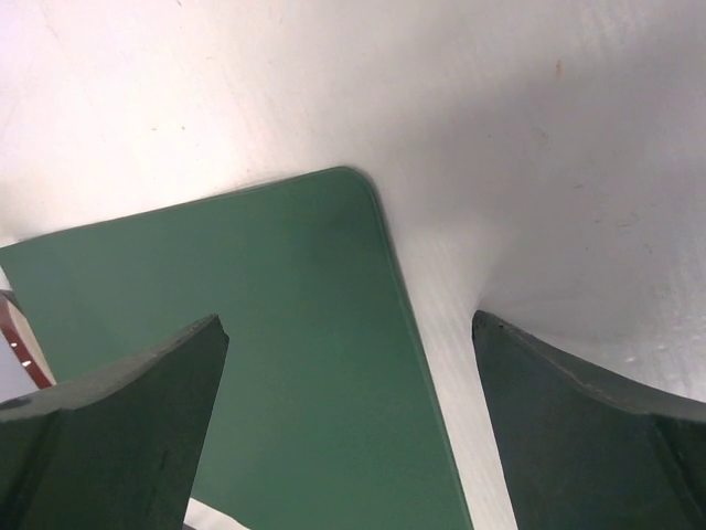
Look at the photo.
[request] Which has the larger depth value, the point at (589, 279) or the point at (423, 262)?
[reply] point at (423, 262)
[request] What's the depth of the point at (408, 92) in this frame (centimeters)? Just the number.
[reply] 12.7
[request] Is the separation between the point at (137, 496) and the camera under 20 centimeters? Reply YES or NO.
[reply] YES.
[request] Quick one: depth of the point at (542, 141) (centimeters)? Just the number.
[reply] 11.2
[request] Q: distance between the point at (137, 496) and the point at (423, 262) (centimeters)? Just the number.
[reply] 10.5
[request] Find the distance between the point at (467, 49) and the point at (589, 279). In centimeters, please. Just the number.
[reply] 7.1
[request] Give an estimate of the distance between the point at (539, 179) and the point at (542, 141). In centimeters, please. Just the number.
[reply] 1.0
